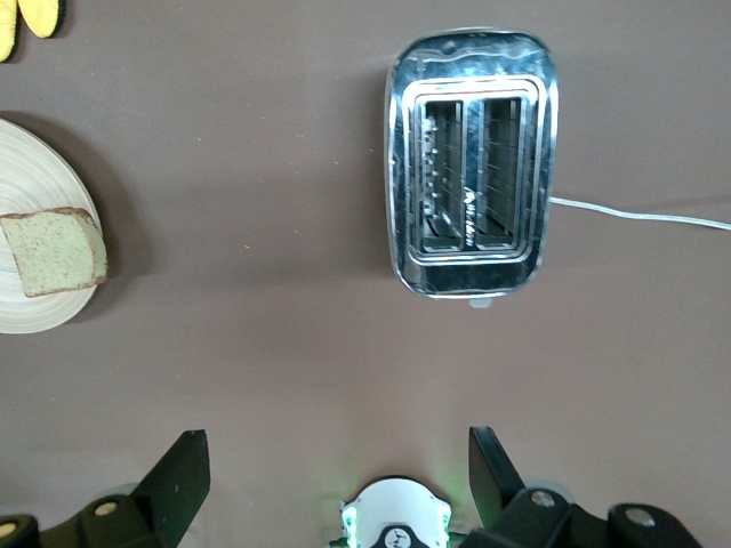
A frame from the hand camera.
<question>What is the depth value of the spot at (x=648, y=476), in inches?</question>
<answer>That's 29.0 in.</answer>
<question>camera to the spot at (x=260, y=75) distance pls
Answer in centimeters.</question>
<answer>Close to 54.9 cm.</answer>
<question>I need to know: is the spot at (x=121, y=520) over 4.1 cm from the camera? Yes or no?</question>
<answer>yes</answer>
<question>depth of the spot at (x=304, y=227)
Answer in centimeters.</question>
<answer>It's about 61.0 cm away.</answer>
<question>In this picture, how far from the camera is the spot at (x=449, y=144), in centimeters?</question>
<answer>44.7 cm from the camera.</answer>
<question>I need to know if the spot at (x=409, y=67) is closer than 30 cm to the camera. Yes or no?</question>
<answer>no</answer>
